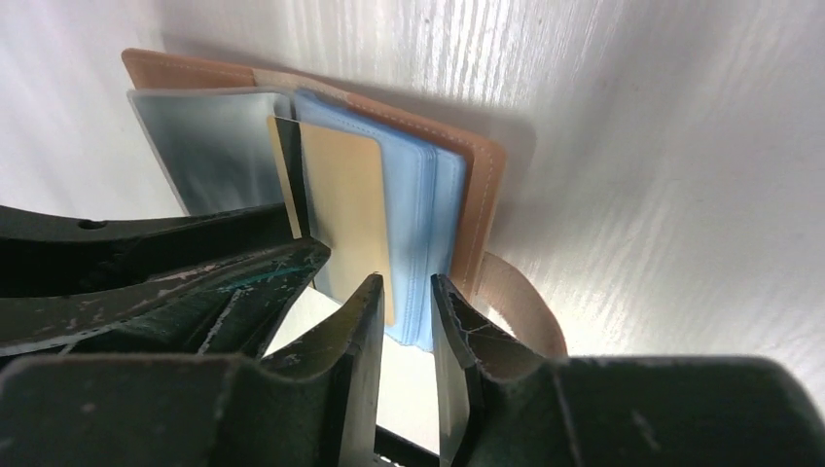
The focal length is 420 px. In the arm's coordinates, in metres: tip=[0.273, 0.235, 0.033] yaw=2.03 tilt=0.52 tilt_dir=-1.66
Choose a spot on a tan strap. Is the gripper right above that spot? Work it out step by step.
Tan strap: at (520, 303)
Going straight down, the gripper lands at: (417, 267)
Offset right in the picture ≈ 0.038 m
Offset up in the picture ≈ -0.009 m
Picture right, in the arm's axes = (cos(yaw), sin(yaw)) = (cos(2.03), sin(2.03)) = (-0.443, 0.896)
Picture up, in the arm's axes = (-sin(yaw), cos(yaw)) = (-0.896, -0.443)
Move = offset right × picture right + offset up × picture up = 0.038 × (-0.443, 0.896) + (-0.009) × (-0.896, -0.443) = (-0.009, 0.038) m
Target = tip + move = (0.273, 0.235) + (-0.009, 0.038) = (0.264, 0.273) m
Length of the move = √((-0.009)² + 0.038²) = 0.039 m
Lined up (within 0.02 m)? 0.039 ≥ 0.02, so no
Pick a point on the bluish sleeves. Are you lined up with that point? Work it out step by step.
Bluish sleeves: at (429, 195)
Going straight down, the gripper lands at: (417, 267)
Offset right in the picture ≈ 0.004 m
Offset up in the picture ≈ 0.031 m
Picture right, in the arm's axes = (cos(yaw), sin(yaw)) = (cos(2.03), sin(2.03)) = (-0.443, 0.896)
Picture up, in the arm's axes = (-sin(yaw), cos(yaw)) = (-0.896, -0.443)
Move = offset right × picture right + offset up × picture up = 0.004 × (-0.443, 0.896) + 0.031 × (-0.896, -0.443) = (-0.030, -0.010) m
Target = tip + move = (0.273, 0.235) + (-0.030, -0.010) = (0.243, 0.225) m
Length of the move = √((-0.030)² + (-0.010)²) = 0.032 m
Lined up (within 0.02 m)? 0.032 ≥ 0.02, so no
